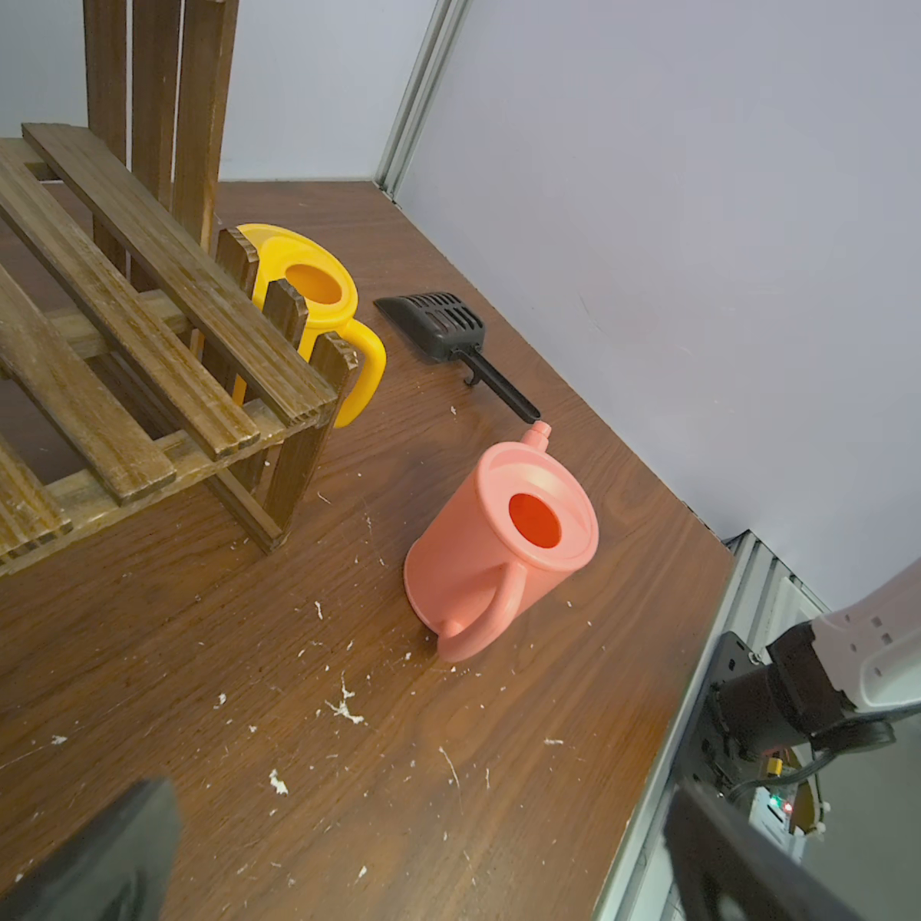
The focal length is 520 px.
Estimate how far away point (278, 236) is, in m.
0.355
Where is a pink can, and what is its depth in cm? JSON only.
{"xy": [510, 535], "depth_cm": 32.0}
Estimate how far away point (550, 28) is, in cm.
63.9
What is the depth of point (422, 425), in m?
0.550
